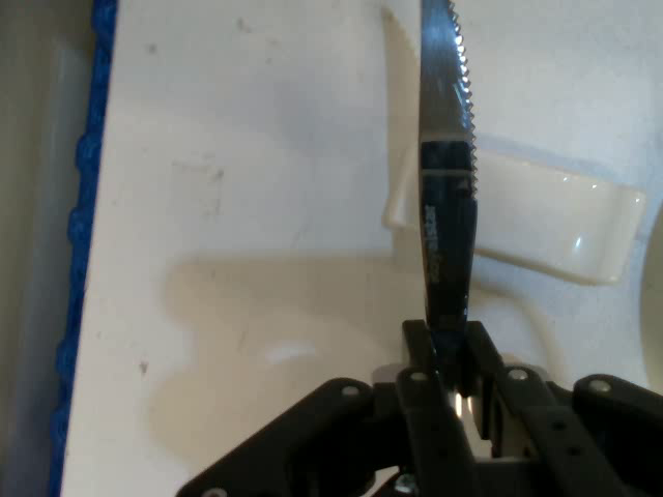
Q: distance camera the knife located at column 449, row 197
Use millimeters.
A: I'd say 160 mm.
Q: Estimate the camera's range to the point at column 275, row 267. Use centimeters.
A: Depth: 22.3 cm.
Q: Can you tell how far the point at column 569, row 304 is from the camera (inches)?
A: It's 8.3 in away.
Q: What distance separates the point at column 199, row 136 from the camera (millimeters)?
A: The depth is 225 mm.
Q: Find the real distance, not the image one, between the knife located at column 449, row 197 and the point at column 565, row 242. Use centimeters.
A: Straight line: 5.7 cm.
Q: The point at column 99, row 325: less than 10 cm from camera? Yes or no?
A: No.
